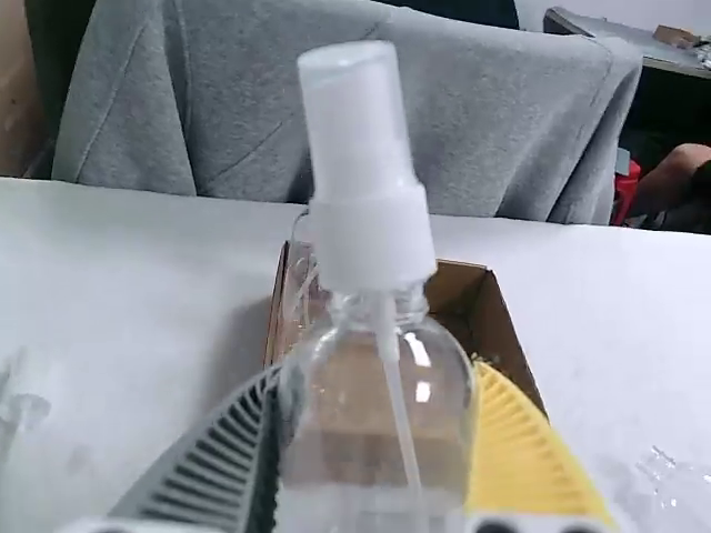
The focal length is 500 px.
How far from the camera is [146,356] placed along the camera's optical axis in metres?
0.33

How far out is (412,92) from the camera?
1.461ft

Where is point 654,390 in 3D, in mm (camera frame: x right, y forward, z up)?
(232, 392, -96)

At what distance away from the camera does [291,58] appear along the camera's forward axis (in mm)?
410

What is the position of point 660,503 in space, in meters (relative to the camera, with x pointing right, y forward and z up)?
(0.189, 0.312, -0.148)

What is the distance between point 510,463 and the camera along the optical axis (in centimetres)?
9.0

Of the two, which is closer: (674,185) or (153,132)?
(153,132)

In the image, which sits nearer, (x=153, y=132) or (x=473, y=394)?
(x=473, y=394)

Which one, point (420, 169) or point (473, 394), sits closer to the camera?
point (473, 394)

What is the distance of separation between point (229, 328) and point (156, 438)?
3.75 inches

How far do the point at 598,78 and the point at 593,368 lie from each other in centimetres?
28.6

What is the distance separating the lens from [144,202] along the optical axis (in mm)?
462

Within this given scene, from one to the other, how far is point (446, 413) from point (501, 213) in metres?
0.52

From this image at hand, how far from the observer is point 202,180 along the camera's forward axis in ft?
1.57

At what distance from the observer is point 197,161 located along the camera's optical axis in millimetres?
468

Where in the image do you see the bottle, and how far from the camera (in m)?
(372, 411), 0.094 m

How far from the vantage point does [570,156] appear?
0.55 metres

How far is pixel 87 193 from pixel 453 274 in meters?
0.34
